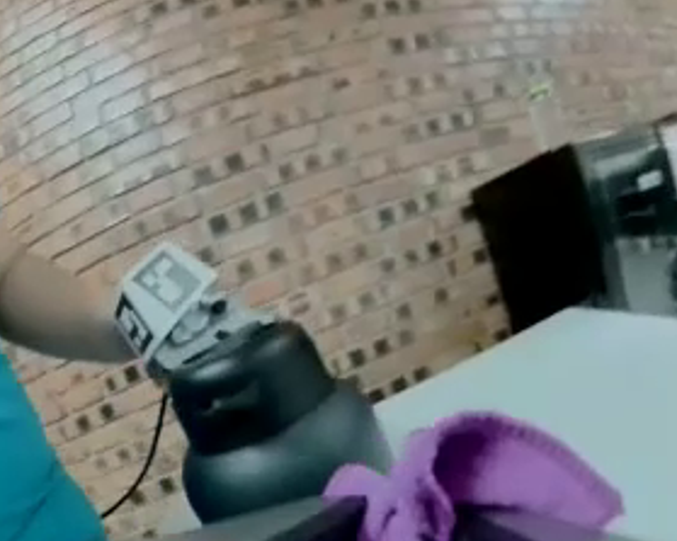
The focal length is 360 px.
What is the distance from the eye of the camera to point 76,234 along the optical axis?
32.38 inches

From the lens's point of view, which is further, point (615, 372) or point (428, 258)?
point (428, 258)

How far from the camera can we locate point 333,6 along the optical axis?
88.9 cm

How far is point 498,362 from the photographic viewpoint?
1.769ft

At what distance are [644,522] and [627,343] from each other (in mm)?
324

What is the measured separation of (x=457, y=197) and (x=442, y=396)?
0.582m

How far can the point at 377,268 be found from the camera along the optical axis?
2.943 ft

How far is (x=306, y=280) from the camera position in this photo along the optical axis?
88.0 centimetres

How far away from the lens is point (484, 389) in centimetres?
48.0

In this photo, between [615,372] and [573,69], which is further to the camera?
[573,69]

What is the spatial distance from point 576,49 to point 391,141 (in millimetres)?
737

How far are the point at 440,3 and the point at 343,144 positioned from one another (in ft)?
1.716

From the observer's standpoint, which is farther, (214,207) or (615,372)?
(214,207)

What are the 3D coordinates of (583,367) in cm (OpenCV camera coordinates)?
(33.2, 12.6, 41.5)

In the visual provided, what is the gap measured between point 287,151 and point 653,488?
35.52 inches

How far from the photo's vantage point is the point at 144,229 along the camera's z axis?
2.760 feet

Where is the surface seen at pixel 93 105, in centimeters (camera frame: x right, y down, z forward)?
(-61.1, -41.8, 82.9)

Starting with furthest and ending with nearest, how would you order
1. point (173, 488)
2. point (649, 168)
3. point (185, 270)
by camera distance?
point (173, 488)
point (649, 168)
point (185, 270)

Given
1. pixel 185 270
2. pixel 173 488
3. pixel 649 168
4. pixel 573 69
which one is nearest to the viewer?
pixel 185 270

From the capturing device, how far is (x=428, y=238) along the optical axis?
912 mm

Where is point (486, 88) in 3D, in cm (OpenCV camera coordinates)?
(39.1, -51.8, 93.0)

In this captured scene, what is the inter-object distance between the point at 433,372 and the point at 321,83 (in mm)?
788

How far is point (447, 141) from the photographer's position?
918 mm
